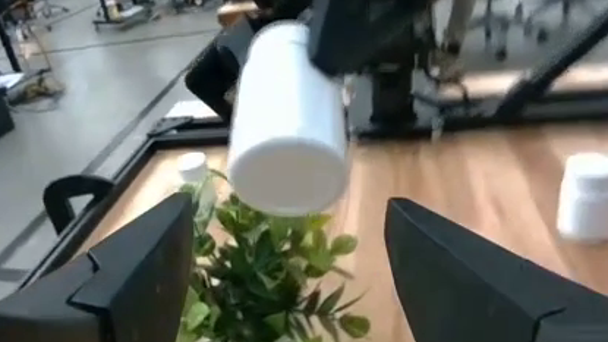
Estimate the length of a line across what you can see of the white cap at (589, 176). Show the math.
True size ~ 3.6 cm
Opposite edges: (589, 153), (589, 193)
Size in pixels = 193 - 153 = 40 px
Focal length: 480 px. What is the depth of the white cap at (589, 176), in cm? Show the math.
Distance from the camera = focal length * true size / size in pixels = 480 * 3.6 / 40 = 43.2 cm
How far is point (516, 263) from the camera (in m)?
0.07
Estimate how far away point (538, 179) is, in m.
0.50
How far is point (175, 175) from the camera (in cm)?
66.7
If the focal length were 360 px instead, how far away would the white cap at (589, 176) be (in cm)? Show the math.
Distance from the camera = focal length * true size / size in pixels = 360 * 3.6 / 40 = 32.4 cm
